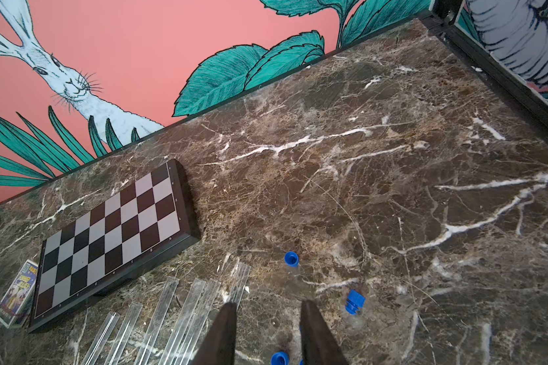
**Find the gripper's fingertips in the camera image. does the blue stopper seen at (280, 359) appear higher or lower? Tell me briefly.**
In the camera image, the blue stopper seen at (280, 359) appears lower than the gripper's fingertips.

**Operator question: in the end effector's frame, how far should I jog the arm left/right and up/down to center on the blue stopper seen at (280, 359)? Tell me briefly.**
Move the gripper 0.6in to the right and 6.3in down.

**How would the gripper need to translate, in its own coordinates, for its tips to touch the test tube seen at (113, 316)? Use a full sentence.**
The move that takes the tool tip to the test tube seen at (113, 316), in its own frame, is 8.7in to the left, 8.3in down and 5.6in forward.

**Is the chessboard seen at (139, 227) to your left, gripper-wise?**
Yes.

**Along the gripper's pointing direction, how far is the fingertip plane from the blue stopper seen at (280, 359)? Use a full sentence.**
In the gripper's forward direction, the gap from the tips to the blue stopper seen at (280, 359) measures 2.6in.

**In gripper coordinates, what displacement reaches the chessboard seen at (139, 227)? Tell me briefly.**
You'd move 7.5in to the left, 4.5in down and 8.2in forward.

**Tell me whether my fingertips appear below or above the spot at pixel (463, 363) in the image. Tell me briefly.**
In the image, the fingertips are above the spot at pixel (463, 363).

